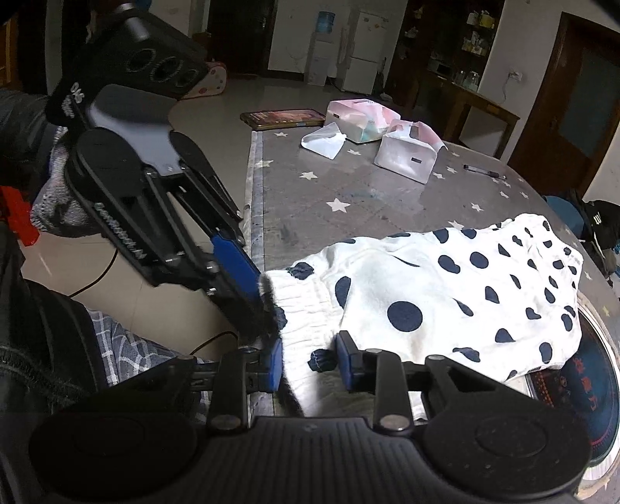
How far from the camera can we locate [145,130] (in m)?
0.150

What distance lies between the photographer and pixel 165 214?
12.9 cm

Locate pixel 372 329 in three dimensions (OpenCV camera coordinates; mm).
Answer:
(35, 35, 158)

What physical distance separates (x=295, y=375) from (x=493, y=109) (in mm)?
2794

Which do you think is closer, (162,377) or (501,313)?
(162,377)

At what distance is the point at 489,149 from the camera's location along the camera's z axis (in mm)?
2372

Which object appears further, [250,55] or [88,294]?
[250,55]

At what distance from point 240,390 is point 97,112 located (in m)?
0.159

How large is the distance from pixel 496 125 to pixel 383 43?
2.463 metres

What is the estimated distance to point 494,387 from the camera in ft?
0.204

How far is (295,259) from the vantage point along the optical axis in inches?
9.62

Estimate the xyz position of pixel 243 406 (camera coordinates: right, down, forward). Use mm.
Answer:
(-16, 34, 63)

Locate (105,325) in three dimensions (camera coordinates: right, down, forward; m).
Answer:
(-0.201, 0.057, 0.228)

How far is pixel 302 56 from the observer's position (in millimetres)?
3674

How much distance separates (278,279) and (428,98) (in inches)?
167.52

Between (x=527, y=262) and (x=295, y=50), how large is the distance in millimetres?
4782

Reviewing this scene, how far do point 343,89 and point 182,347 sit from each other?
14.226 ft

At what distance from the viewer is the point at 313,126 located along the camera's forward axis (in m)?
0.490

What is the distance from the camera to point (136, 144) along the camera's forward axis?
0.138 metres

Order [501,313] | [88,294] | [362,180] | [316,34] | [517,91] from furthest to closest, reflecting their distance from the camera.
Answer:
[316,34] > [517,91] > [88,294] > [362,180] > [501,313]

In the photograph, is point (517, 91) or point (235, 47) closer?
point (517, 91)

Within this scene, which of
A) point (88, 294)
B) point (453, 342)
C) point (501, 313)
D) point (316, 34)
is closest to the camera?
point (453, 342)

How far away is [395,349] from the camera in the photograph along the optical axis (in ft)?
0.504
